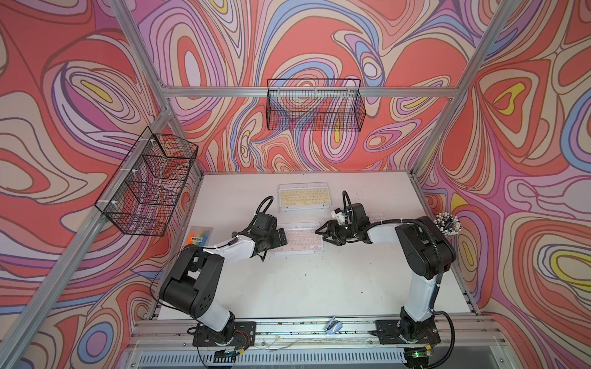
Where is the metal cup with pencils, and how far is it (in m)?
(448, 223), 0.844 m
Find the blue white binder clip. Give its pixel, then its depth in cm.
(334, 326), 74.9 cm
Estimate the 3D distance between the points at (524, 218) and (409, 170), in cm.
63.5
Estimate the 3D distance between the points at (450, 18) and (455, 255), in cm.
77.2
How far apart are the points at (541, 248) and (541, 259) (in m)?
0.030
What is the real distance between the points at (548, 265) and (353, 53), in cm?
87.9
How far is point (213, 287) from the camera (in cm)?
47.7
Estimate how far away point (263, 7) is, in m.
0.729
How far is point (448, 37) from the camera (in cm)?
78.9
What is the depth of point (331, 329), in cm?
74.4
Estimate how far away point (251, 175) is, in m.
1.245
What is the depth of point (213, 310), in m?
0.564
